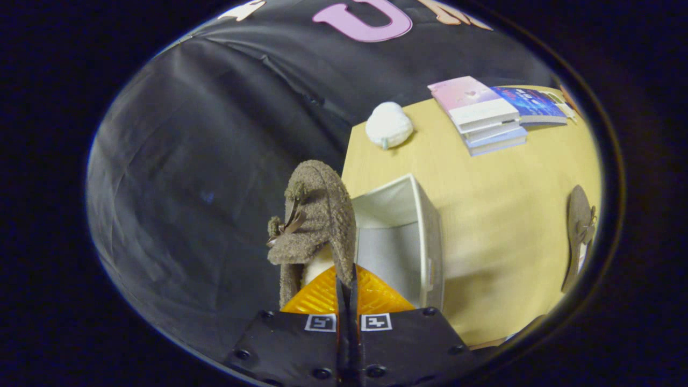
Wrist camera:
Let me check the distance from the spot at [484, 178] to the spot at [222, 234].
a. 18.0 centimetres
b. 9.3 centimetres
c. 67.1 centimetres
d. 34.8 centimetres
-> c. 67.1 centimetres
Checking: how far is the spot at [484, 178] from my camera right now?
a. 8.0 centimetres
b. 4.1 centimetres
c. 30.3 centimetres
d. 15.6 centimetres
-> c. 30.3 centimetres
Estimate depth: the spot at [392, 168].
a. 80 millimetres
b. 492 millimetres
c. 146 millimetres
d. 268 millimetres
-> b. 492 millimetres
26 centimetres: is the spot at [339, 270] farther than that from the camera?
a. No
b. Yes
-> a. No
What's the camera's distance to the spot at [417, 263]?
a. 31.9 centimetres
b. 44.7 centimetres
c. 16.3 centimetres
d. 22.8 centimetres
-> a. 31.9 centimetres
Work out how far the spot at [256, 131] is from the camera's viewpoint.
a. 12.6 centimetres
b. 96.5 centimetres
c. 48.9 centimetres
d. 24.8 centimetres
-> c. 48.9 centimetres
